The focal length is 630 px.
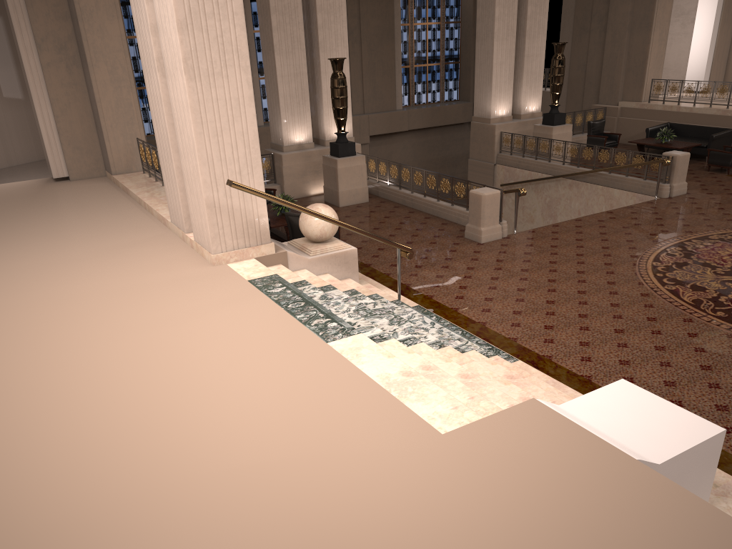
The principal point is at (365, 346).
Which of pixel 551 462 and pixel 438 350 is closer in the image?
pixel 551 462

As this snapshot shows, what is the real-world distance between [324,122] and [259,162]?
7655mm

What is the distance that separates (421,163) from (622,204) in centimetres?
1175

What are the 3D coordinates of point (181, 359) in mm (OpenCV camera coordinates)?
(-1463, 104, 4988)

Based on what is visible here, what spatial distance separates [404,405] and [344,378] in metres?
0.58

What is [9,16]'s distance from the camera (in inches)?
419

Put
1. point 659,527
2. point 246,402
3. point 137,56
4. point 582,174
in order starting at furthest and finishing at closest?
point 137,56 → point 582,174 → point 246,402 → point 659,527

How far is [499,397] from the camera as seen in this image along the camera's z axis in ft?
15.7

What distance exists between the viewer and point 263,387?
178 inches

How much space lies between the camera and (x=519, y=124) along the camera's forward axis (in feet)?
53.6

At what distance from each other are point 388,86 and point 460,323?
1650cm

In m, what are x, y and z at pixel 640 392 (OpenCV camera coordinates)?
(1.98, 0.33, 4.54)

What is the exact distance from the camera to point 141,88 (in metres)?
18.4

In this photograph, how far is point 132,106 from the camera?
11.2m

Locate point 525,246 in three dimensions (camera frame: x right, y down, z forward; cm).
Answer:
(257, -161, 1017)

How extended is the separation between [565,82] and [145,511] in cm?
2030

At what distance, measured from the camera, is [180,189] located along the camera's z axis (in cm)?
756

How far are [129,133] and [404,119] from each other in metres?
12.8

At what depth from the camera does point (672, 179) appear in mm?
12482

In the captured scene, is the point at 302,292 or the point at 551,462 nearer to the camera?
the point at 551,462

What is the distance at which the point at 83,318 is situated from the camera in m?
5.83

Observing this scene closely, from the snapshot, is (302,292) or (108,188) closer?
(302,292)

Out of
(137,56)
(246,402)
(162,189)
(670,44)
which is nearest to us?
(246,402)
